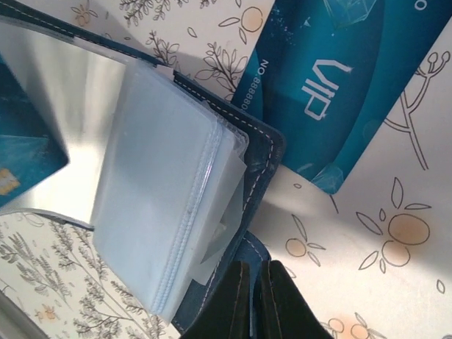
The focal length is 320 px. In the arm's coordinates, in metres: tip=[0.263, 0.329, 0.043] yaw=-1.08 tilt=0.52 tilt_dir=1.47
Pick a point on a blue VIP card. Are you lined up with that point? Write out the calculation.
Blue VIP card: at (1, 154)
Spot straight below the gripper: (298, 238)
Error right in the picture ≈ -0.110 m
Error up in the picture ≈ 0.035 m
Picture right, in the arm's axes = (cos(yaw), sin(yaw)) = (cos(-1.08), sin(-1.08)) = (0.471, -0.882)
Picture up, in the arm's axes = (-sin(yaw), cos(yaw)) = (0.882, 0.471)
Move = error right × picture right + error up × picture up = -0.110 × (0.471, -0.882) + 0.035 × (0.882, 0.471) = (-0.021, 0.114) m
Goal = tip + move = (0.263, 0.329) + (-0.021, 0.114) = (0.242, 0.443) m
Distance to move = √((-0.021)² + 0.114²) = 0.116 m
Lined up (within 0.02 m)? 0.116 ≥ 0.02, so no
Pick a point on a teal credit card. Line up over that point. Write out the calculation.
Teal credit card: at (348, 37)
Spot straight below the gripper: (298, 238)
Error right in the picture ≈ 0.019 m
Error up in the picture ≈ 0.073 m
Picture right, in the arm's axes = (cos(yaw), sin(yaw)) = (cos(-1.08), sin(-1.08)) = (0.471, -0.882)
Picture up, in the arm's axes = (-sin(yaw), cos(yaw)) = (0.882, 0.471)
Move = error right × picture right + error up × picture up = 0.019 × (0.471, -0.882) + 0.073 × (0.882, 0.471) = (0.073, 0.018) m
Goal = tip + move = (0.263, 0.329) + (0.073, 0.018) = (0.336, 0.347) m
Distance to move = √(0.073² + 0.018²) = 0.075 m
Lined up already (within 0.02 m)? 0.075 ≥ 0.02, so no
